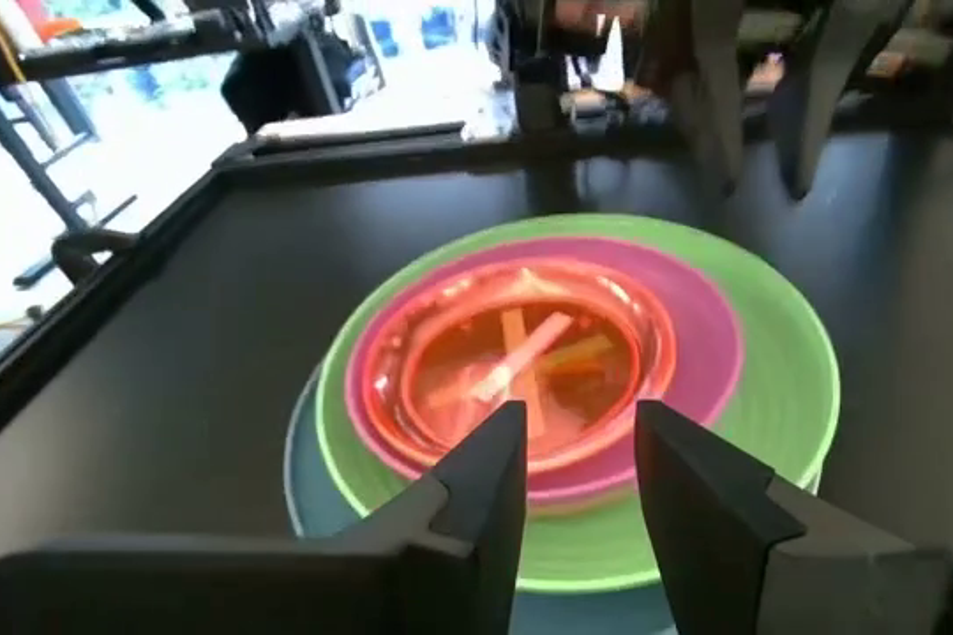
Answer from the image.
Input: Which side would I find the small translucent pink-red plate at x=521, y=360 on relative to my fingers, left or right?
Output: left
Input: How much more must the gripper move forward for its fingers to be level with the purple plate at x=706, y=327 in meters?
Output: 0.160 meters
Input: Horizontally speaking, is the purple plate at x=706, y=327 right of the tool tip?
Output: yes
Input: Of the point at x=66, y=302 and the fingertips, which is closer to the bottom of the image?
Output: the fingertips
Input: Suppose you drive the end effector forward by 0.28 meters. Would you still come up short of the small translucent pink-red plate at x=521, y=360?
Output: no
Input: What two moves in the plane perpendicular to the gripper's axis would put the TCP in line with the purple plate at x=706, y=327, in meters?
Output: right by 0.076 meters, down by 0.039 meters
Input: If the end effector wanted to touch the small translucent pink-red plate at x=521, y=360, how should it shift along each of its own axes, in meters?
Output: left by 0.013 meters, down by 0.069 meters, forward by 0.187 meters
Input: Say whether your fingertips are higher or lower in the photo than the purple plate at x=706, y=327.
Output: lower
